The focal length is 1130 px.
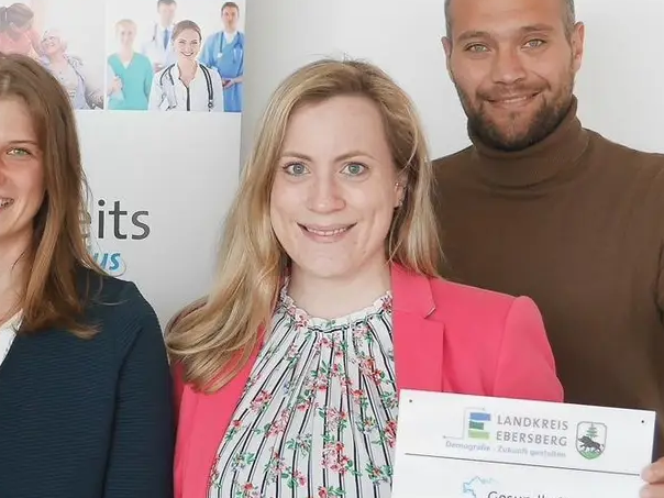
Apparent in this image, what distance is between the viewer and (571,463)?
1.85 m

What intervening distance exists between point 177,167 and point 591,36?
4.34ft

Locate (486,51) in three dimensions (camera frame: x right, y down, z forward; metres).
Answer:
(0.35, -0.47, 2.81)

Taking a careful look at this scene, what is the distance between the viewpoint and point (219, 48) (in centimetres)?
309

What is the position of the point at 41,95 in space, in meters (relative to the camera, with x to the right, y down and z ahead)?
(-0.57, -0.31, 2.18)

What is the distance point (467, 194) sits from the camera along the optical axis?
9.40 feet

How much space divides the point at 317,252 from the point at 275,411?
0.98 ft

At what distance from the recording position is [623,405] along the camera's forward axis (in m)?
2.70

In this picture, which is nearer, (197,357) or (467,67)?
(197,357)

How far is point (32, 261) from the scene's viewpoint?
2220 millimetres

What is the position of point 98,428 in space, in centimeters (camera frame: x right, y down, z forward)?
(-44, 34, 208)

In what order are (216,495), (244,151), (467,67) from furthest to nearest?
(244,151), (467,67), (216,495)

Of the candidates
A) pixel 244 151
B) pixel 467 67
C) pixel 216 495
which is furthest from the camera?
pixel 244 151

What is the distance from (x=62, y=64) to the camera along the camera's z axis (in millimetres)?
3015

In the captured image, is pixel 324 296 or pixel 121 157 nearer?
pixel 324 296

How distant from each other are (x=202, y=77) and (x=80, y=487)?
4.52 ft

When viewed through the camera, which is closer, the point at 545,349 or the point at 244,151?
the point at 545,349

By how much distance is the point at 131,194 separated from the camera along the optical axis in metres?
3.06

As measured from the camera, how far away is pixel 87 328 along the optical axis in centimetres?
213

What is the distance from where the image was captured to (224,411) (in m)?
2.08

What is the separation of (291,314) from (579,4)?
1.81 m

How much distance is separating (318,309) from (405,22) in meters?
1.56

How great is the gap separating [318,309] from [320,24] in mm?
1525
